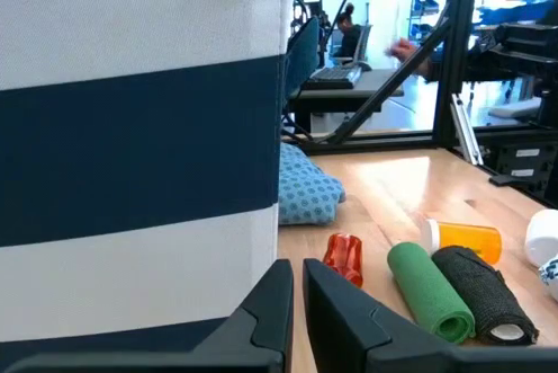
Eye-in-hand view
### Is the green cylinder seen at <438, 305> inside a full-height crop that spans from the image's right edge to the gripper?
yes

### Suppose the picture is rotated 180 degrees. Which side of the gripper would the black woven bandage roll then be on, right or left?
left

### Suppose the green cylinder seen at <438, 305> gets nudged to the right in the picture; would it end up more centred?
no

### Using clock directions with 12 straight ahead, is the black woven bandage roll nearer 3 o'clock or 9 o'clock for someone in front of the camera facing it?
9 o'clock

